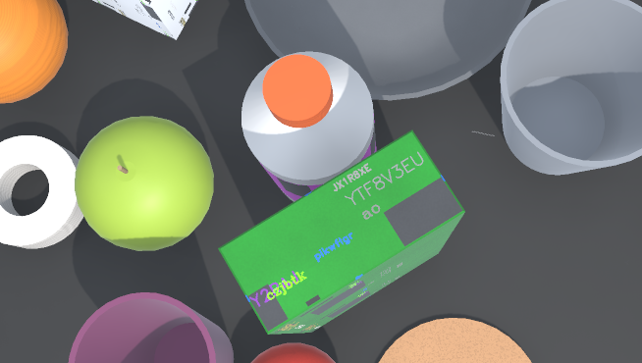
Q: Can you tell if the cup at (148, 357) is closer to the camera than the bottle at (308, 121)?
A: No
Q: Can you tell if the spot at (208, 50) is closer to the camera than the box at (345, 238)?
A: No
Q: Can you tell if the spot at (190, 359) is closer to the camera than the spot at (307, 244)?
A: No
